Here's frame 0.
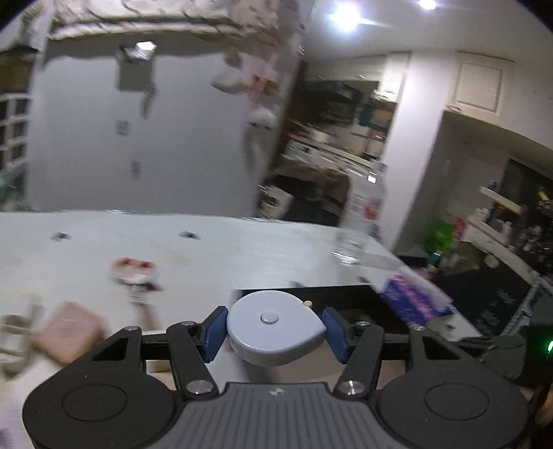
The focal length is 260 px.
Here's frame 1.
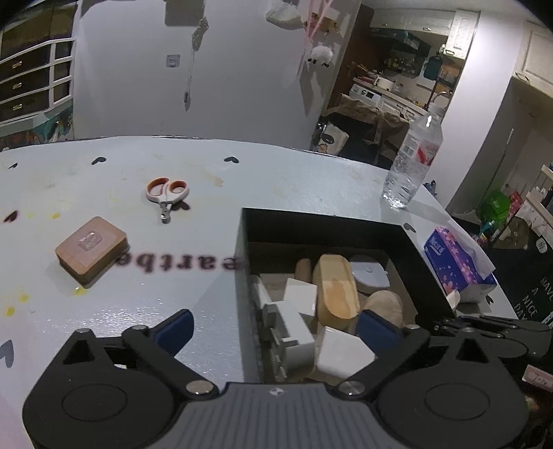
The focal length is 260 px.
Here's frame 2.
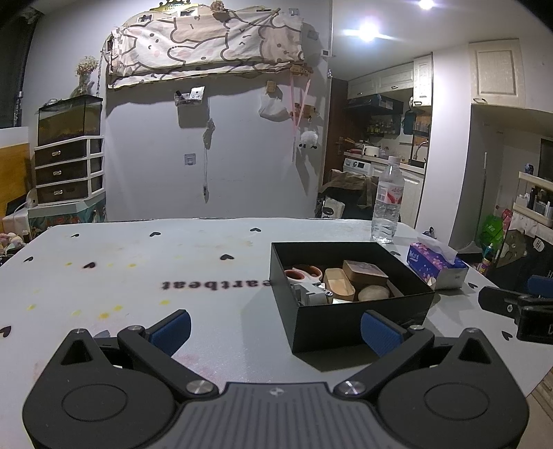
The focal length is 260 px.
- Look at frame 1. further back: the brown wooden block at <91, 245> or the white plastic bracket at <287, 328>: the brown wooden block
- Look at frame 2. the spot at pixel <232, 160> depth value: 119.0cm
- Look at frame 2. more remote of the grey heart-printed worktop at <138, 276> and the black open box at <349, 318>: the grey heart-printed worktop
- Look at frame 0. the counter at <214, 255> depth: 43.8cm
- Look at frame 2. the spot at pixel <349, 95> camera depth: 292.2cm
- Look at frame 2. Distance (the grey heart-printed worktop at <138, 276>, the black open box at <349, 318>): 35.6cm
